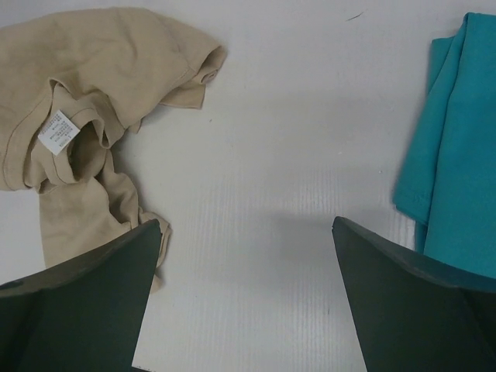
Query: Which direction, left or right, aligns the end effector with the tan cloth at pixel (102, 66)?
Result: Left
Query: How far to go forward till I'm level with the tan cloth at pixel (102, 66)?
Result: 7.6 inches
